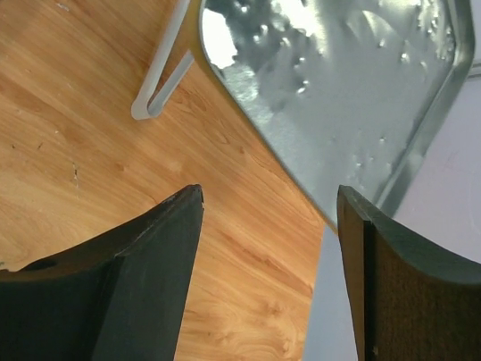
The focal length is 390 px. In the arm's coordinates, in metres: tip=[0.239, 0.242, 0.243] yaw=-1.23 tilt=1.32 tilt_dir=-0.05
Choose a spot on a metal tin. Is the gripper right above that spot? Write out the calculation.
Metal tin: at (338, 41)
Going straight down, the gripper lands at: (9, 213)
Gap right in the image ~ 0.036 m
Gap up in the image ~ 0.078 m
Image right, in the arm's axes = (cos(yaw), sin(yaw)) = (cos(-1.23), sin(-1.23)) = (0.334, -0.942)
Image up, in the arm's axes = (-sin(yaw), cos(yaw)) = (0.942, 0.334)
Move = gap right * image right + gap up * image up = 0.036 * (0.334, -0.942) + 0.078 * (0.942, 0.334) = (0.085, -0.008) m
New position = tip + move = (0.239, 0.242) + (0.085, -0.008) = (0.324, 0.234) m
Length of the move = sqrt(0.085**2 + (-0.008)**2) = 0.085 m
Lined up (within 0.02 m)? 0.085 >= 0.02, so no
